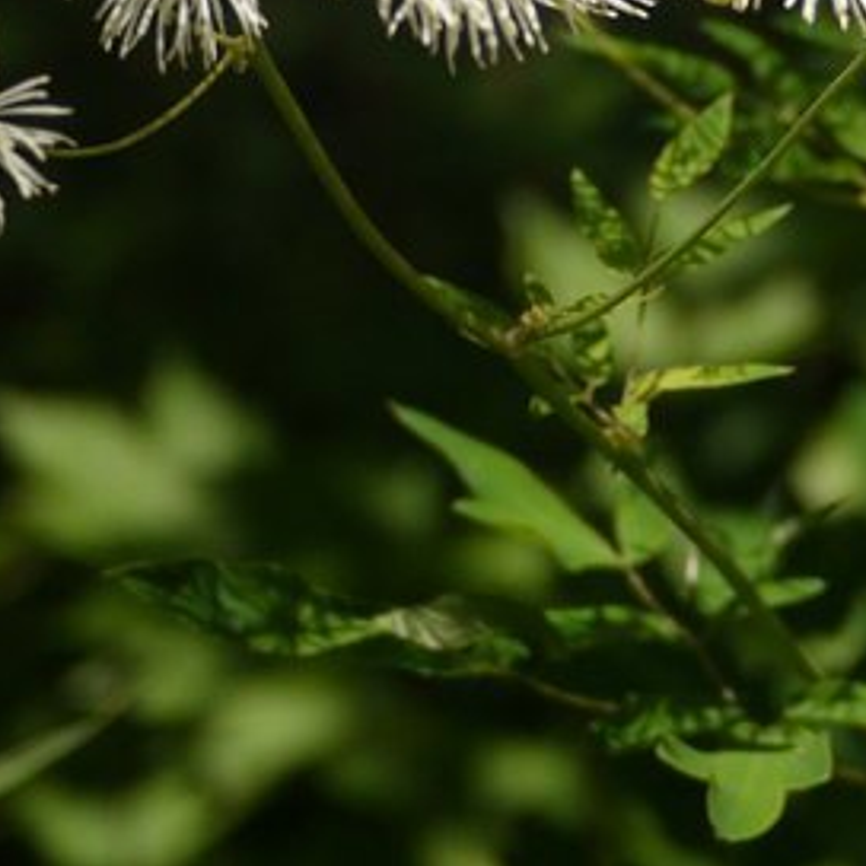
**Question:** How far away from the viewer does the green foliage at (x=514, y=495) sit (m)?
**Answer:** 0.288 metres

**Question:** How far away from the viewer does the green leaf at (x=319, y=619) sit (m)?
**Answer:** 0.266 metres

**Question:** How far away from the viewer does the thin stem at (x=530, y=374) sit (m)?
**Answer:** 0.256 metres

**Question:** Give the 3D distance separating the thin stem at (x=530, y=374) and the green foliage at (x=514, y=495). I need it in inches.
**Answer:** 1.4 inches

